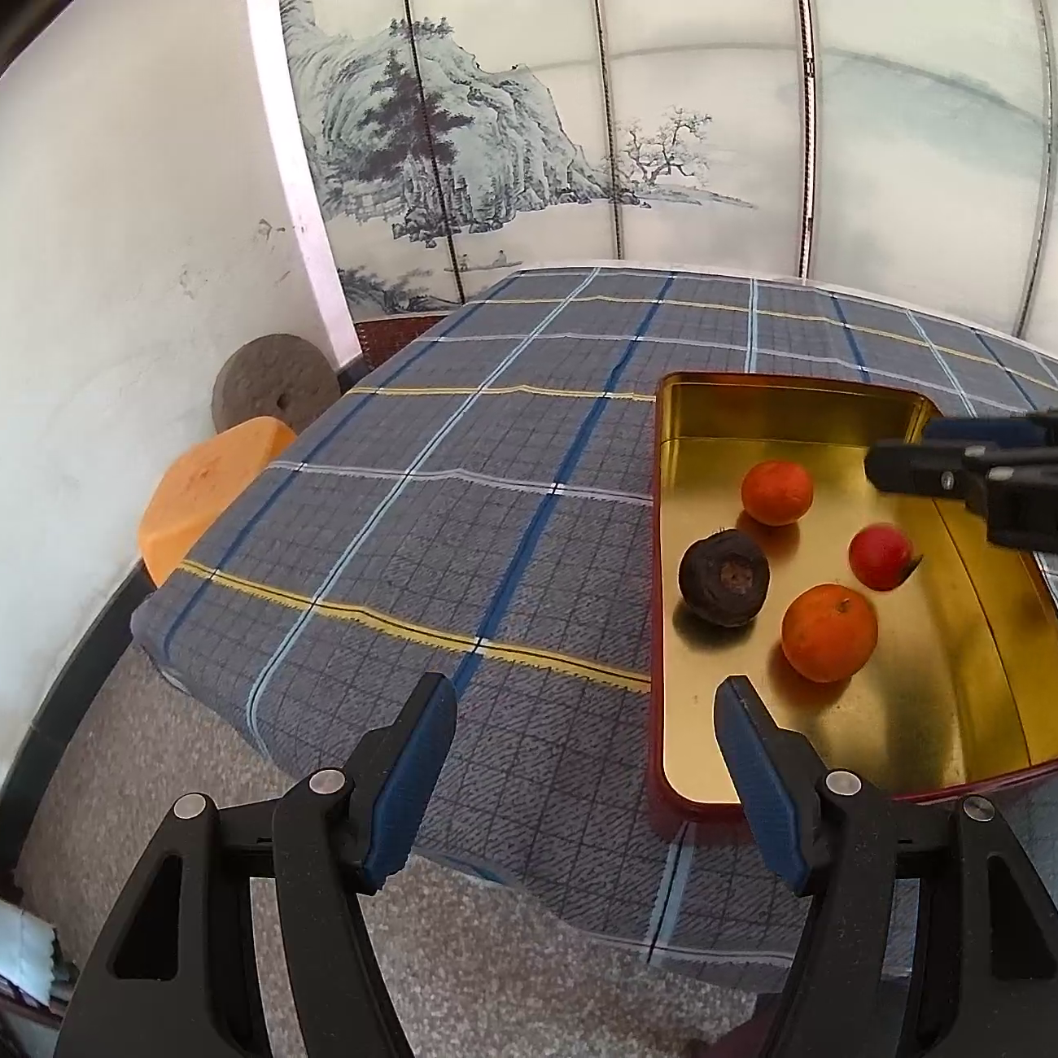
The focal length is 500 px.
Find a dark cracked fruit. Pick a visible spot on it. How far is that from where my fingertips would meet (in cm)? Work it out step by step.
Where the fingertips would meet: pixel (581, 681), depth ≈ 13.1 cm
Dark cracked fruit: pixel (723, 570), depth ≈ 20.4 cm
Forward = object depth − fingertip depth = 20.4 − 13.1 = 7.3 cm
Right of the fingertips ≈ 5.9 cm
Down from the fingertips ≈ -2.6 cm
Distance = √(forward² + right² + down²) = √(7.3² + 5.9² + (-2.6)²) = 9.7 cm
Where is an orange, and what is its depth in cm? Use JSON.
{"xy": [831, 626], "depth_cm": 17.5}
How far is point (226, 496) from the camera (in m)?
0.62
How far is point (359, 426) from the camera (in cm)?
37.2
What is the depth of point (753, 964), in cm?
12.7
